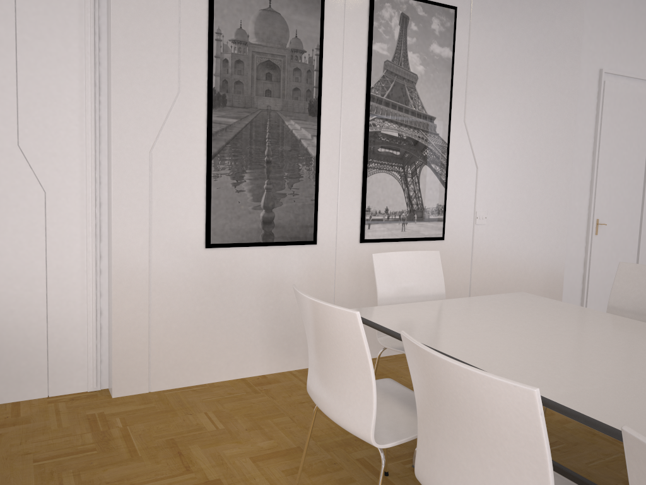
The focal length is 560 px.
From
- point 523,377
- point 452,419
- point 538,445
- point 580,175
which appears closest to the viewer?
point 538,445

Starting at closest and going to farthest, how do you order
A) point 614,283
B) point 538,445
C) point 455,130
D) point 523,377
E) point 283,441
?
point 538,445
point 523,377
point 283,441
point 614,283
point 455,130

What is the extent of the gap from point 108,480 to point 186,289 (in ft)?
4.14

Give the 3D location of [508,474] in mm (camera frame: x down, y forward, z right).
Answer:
(570, 1310, 434)

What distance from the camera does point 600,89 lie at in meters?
5.35

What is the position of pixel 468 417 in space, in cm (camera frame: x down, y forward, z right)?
(46, 137, 36)

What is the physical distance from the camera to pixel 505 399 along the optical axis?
4.05 feet

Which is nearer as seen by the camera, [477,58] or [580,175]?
[477,58]

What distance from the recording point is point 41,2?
10.1 feet

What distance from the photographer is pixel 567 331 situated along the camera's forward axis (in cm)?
240

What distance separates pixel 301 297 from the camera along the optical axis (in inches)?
81.2

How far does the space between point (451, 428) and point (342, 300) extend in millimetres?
2574

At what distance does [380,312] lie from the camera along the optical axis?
262 cm

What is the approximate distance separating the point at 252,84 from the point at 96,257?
1419 mm

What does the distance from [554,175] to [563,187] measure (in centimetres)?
17

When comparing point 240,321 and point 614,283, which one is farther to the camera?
point 240,321

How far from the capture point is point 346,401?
196 cm

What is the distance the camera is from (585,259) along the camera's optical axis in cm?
553

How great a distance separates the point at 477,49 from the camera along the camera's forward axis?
439 cm

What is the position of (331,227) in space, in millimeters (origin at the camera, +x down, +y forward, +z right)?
(-22, 3917, 60)

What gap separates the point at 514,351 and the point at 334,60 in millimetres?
2422

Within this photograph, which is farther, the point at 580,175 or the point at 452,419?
the point at 580,175

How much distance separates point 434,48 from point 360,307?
6.56 feet
